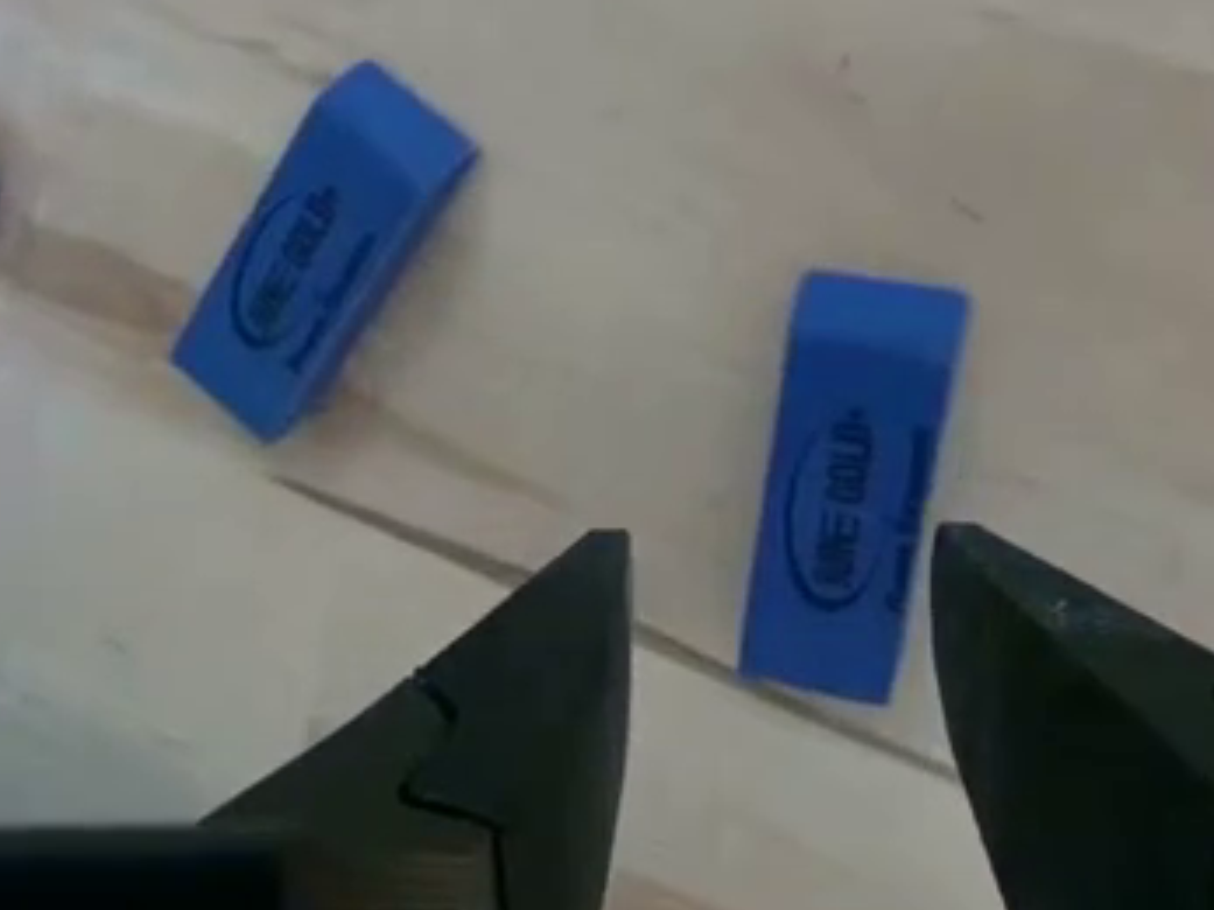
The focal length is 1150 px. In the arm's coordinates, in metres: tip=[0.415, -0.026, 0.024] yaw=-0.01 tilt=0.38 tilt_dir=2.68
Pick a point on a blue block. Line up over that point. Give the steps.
Blue block: at (876, 344)
Going straight down, the gripper lands at: (854, 516)
Gap right in the picture ≈ 0.002 m
Gap up in the picture ≈ 0.021 m
Picture right, in the arm's axes = (cos(yaw), sin(yaw)) = (cos(-0.01), sin(-0.01)) = (1.000, -0.010)
Picture up, in the arm's axes = (-sin(yaw), cos(yaw)) = (0.010, 1.000)
Move = gap right × picture right + gap up × picture up = 0.002 × (1.000, -0.010) + 0.021 × (0.010, 1.000) = (0.002, 0.021) m
Goal = tip + move = (0.415, -0.026) + (0.002, 0.021) = (0.417, -0.005) m
Length of the move = √(0.002² + 0.021²) = 0.021 m
Lined up before moving (within 0.02 m)? 0.021 ≥ 0.02, so no
